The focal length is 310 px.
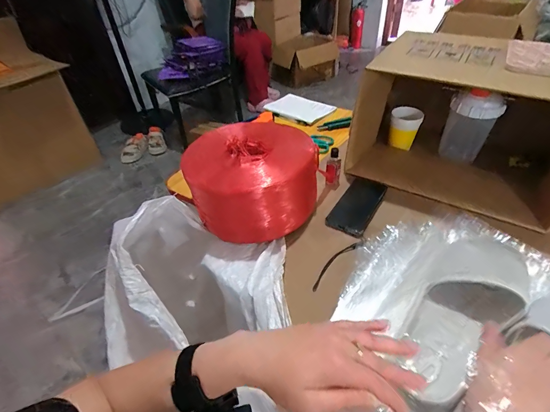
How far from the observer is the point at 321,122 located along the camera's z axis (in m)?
0.986

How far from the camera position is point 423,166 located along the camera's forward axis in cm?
80.5

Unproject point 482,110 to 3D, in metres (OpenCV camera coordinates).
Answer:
(0.427, -0.197, 0.640)

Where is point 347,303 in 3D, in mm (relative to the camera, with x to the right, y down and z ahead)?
(115, 153, 490)

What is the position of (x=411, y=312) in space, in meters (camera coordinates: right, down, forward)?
(0.186, 0.145, 0.426)

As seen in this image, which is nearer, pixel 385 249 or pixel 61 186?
pixel 385 249

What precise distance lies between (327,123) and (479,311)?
698 mm

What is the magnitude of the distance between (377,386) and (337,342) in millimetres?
49

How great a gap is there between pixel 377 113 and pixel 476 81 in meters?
0.193

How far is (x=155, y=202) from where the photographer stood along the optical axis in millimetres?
558

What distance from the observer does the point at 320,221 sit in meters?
0.641

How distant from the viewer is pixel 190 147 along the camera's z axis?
661mm

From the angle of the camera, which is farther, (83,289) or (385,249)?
(83,289)

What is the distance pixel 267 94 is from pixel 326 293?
7.802 feet

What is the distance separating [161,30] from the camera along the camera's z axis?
2.009 m

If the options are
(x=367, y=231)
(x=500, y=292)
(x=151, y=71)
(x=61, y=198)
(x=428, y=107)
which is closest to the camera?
(x=500, y=292)

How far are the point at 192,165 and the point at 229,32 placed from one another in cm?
165.7

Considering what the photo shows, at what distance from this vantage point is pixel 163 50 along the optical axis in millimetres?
2239

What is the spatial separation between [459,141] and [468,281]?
450 millimetres

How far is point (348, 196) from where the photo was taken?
2.281 ft

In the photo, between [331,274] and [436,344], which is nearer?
[436,344]

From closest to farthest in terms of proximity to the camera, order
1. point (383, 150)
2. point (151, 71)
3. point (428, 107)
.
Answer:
point (428, 107), point (383, 150), point (151, 71)

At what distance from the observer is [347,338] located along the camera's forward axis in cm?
30.5
